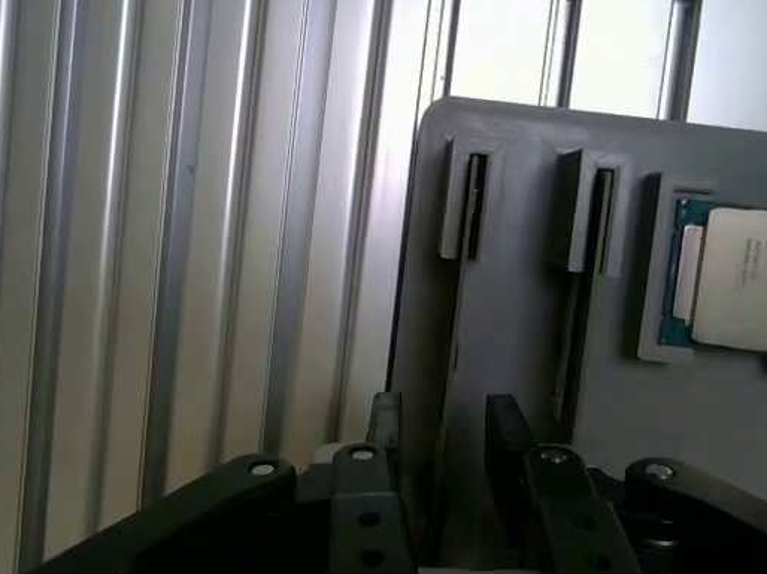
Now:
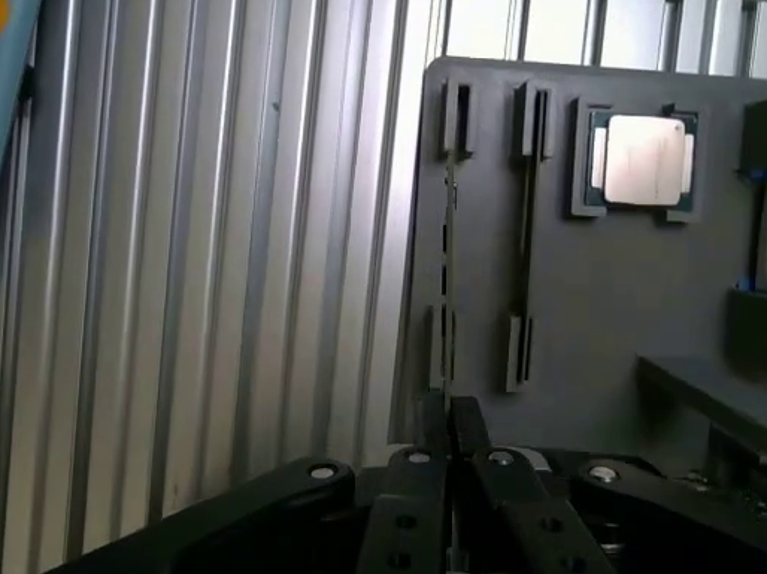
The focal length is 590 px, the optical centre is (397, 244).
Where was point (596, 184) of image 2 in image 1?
[680, 313]
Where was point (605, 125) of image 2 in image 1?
[700, 223]
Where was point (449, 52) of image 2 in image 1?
[457, 88]
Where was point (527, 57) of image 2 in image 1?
[576, 99]
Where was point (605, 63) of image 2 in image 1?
[695, 111]
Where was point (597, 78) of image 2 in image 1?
[689, 142]
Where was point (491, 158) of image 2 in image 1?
[514, 260]
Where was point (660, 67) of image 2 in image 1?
out of view
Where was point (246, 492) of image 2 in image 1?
on the gripper
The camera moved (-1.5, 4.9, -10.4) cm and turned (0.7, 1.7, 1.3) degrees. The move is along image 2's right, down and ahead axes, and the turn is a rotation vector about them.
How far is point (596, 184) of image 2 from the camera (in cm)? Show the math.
In image 1: (680, 313)
Lens distortion: small
Without the rotation = (680, 313) rotated by (-0.7, -1.7, -1.3) degrees = (661, 313)
Shift in y = 313 − 184 = 129 px
Pixels from centre = 313 − 244 = 69 px
Depth = (focal length × move down − pixels from centre × move ahead) / shift = (590 × 4.9 − 69 × (-10.4)) / 129 = (2891 − (-717.6)) / 129 = 3608.6 / 129 = 28.0 cm
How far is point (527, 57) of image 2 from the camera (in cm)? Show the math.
In image 1: (576, 99)
Lens distortion: small
Without the rotation = (576, 99) rotated by (-0.7, -1.7, -1.3) degrees = (553, 104)
Shift in y = 104 − 57 = 47 px
Pixels from centre = 104 − 244 = -140 px
Depth = (focal length × move down − pixels from centre × move ahead) / shift = (590 × 4.9 − (-140) × (-10.4)) / 47 = (2891 − 1456) / 47 = 1435 / 47 = 30.5 cm
